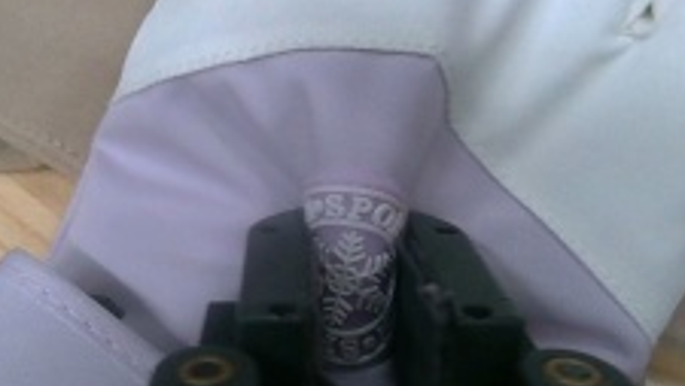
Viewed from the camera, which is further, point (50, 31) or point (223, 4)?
point (50, 31)

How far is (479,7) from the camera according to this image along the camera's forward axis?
10.3 cm

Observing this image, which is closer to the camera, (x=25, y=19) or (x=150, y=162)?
(x=150, y=162)

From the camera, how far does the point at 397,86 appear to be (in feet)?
0.319

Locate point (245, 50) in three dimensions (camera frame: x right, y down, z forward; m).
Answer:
(-0.014, -0.020, 0.096)

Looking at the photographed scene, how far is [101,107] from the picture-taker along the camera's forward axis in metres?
0.129

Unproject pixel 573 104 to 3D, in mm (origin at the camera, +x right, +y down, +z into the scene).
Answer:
(34, -13, 104)

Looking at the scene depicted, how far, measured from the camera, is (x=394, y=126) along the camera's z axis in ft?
0.320

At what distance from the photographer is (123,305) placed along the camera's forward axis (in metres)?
0.096

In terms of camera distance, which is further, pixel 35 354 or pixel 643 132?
pixel 643 132

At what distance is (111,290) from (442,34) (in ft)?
0.204

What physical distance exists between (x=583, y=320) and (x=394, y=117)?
40 mm

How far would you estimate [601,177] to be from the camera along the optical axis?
0.102 meters

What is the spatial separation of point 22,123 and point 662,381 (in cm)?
12.8

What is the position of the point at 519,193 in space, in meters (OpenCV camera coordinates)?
(0.026, 0.000, 0.102)

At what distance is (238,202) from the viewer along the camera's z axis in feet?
0.321

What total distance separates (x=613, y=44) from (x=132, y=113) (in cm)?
7.3

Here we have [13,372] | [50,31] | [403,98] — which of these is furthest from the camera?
[50,31]

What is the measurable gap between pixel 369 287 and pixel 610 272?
1.38 inches

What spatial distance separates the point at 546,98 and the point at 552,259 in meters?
0.025

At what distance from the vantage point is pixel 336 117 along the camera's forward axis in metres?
0.096

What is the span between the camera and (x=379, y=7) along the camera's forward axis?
0.320ft

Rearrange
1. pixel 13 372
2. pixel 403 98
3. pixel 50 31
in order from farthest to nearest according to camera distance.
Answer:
1. pixel 50 31
2. pixel 403 98
3. pixel 13 372
